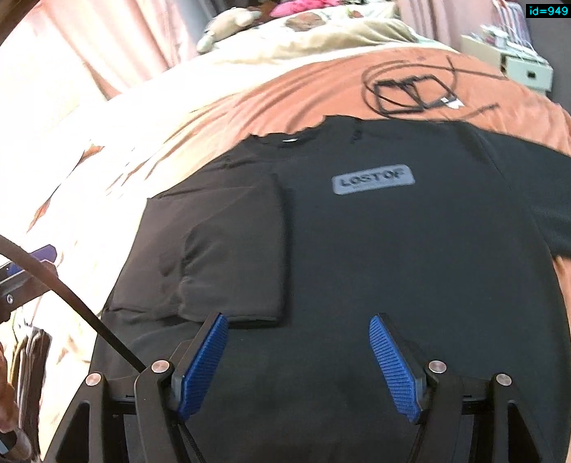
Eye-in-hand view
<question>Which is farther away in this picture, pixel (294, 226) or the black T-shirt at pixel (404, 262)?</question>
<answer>Pixel (294, 226)</answer>
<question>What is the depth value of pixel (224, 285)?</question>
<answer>~27.8 cm</answer>
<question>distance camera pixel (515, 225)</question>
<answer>~20.3 cm</answer>
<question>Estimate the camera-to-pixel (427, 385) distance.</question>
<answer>~6.1 cm</answer>
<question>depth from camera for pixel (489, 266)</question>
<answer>~19.6 cm</answer>
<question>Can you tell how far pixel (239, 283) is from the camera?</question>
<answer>~27.4 cm</answer>
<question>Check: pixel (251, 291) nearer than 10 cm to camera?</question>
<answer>No</answer>
